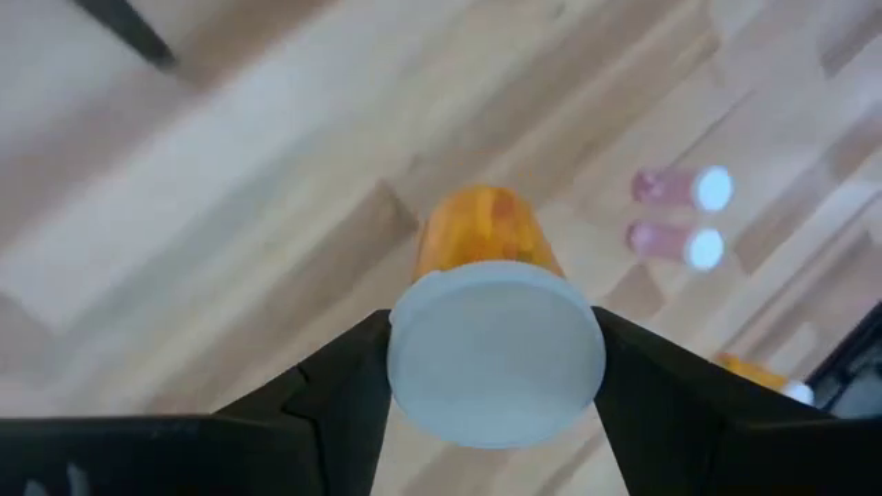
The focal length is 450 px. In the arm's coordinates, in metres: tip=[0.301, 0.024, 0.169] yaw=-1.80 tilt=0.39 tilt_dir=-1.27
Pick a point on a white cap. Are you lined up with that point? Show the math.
White cap: pixel (496, 350)
Going straight down, the gripper lands at: (486, 330)
Error right in the picture ≈ -0.006 m, after correcting for the viewing angle (in raw pixels, the point is right of the landing spot)
Error up in the picture ≈ 0.003 m
Picture right, in the arm's axes = (cos(yaw), sin(yaw)) = (cos(-1.80), sin(-1.80)) = (-0.227, -0.974)
Picture up, in the arm's axes = (-sin(yaw), cos(yaw)) = (0.974, -0.227)
Move = error right × picture right + error up × picture up = -0.006 × (-0.227, -0.974) + 0.003 × (0.974, -0.227) = (0.004, 0.005) m
New position = tip + move = (0.301, 0.024) + (0.004, 0.005) = (0.305, 0.029) m
Distance to move = √(0.004² + 0.005²) = 0.006 m
Lined up (within 0.02 m)? 0.006 < 0.02, so yes
